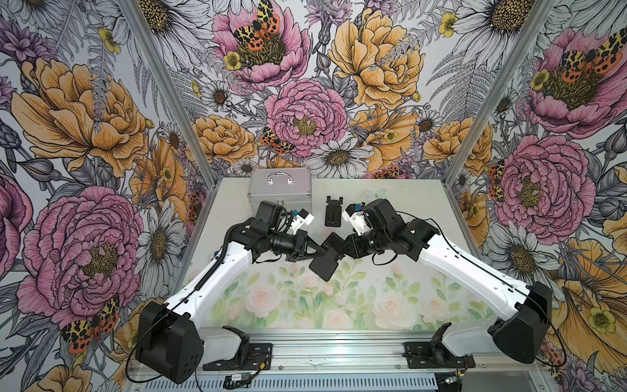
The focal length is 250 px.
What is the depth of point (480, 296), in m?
0.46
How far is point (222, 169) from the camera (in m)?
1.23
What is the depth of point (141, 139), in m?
0.79
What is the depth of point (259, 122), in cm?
102.9
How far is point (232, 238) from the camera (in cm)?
56.5
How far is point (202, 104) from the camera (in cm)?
97.0
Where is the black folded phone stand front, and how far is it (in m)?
(333, 211), 1.029 m
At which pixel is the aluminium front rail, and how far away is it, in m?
(308, 356), 0.771 m
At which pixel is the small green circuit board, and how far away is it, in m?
(243, 378), 0.715 m
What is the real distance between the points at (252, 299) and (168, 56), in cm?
87.9
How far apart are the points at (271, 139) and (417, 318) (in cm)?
90.0
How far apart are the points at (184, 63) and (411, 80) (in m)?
0.80
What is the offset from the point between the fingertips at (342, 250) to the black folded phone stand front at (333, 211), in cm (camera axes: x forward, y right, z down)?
27.4, -1.2, -10.8
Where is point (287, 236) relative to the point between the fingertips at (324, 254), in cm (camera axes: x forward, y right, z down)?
-3.7, -10.2, -5.6
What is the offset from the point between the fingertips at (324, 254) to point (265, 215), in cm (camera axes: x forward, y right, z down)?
-8.4, -15.0, -11.5
